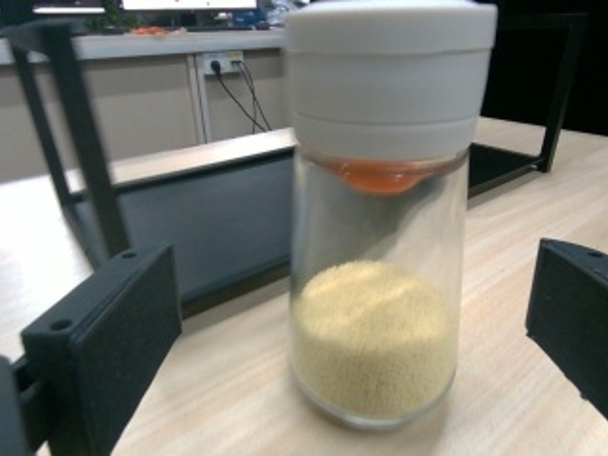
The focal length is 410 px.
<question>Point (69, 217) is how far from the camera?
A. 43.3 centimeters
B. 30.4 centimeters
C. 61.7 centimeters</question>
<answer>B. 30.4 centimeters</answer>
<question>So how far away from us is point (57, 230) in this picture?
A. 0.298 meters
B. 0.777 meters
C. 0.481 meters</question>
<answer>A. 0.298 meters</answer>
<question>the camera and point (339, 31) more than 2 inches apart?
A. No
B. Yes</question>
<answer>B. Yes</answer>
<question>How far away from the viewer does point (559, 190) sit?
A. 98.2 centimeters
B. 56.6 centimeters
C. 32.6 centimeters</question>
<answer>C. 32.6 centimeters</answer>
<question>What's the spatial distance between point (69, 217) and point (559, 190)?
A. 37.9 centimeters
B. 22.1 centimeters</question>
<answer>A. 37.9 centimeters</answer>
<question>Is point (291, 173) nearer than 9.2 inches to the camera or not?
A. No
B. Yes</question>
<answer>A. No</answer>
